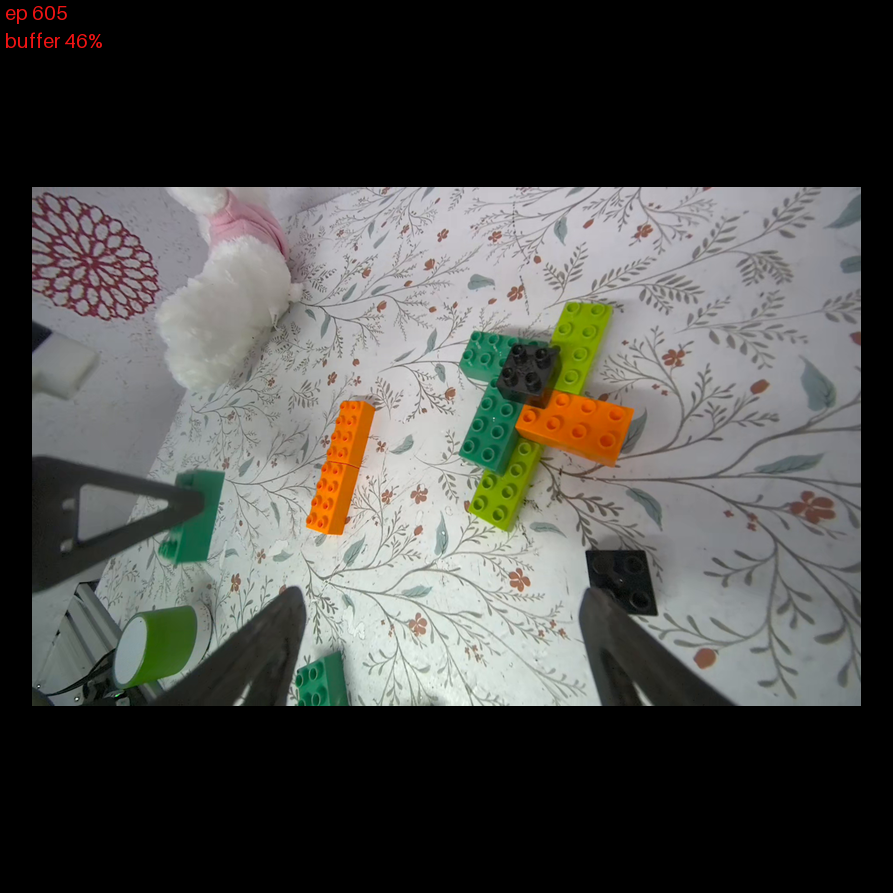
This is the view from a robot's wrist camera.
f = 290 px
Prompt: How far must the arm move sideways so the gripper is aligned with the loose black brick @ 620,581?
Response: Right 101 mm

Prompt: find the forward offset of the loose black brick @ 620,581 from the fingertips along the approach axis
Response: 54 mm

